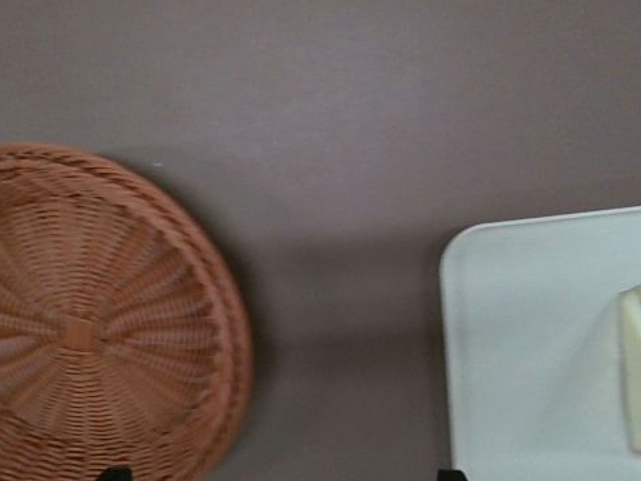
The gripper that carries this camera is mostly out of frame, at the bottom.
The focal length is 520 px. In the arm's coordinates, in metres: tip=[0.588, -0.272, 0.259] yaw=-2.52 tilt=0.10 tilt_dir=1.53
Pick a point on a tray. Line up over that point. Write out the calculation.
Tray: at (523, 384)
Where the gripper would land: (330, 295)
Gap right in the image: about 0.160 m
Gap up in the image: about -0.077 m
Image right, in the arm's axes = (cos(yaw), sin(yaw)) = (cos(-2.52), sin(-2.52)) = (-0.813, -0.582)
Image up, in the arm's axes = (-sin(yaw), cos(yaw)) = (0.582, -0.813)
Move = gap right * image right + gap up * image up = 0.160 * (-0.813, -0.582) + (-0.077) * (0.582, -0.813) = (-0.175, -0.031) m
New position = tip + move = (0.588, -0.272) + (-0.175, -0.031) = (0.413, -0.303) m
Length of the move = sqrt((-0.175)^2 + (-0.031)^2) = 0.178 m
Already lined up (within 0.02 m)? 0.178 >= 0.02, so no
